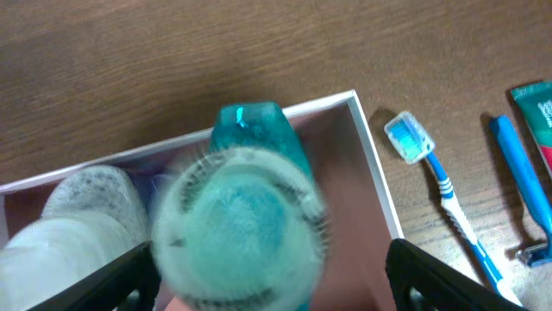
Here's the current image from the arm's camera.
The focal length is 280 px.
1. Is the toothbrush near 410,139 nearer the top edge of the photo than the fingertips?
yes
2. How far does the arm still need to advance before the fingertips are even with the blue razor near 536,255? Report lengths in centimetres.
8.6
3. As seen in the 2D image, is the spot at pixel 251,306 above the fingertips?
no
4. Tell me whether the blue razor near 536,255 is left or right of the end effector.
right
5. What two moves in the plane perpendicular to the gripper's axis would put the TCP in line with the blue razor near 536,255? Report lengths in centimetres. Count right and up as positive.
19.6, -8.8
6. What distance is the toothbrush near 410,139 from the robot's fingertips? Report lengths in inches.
6.6
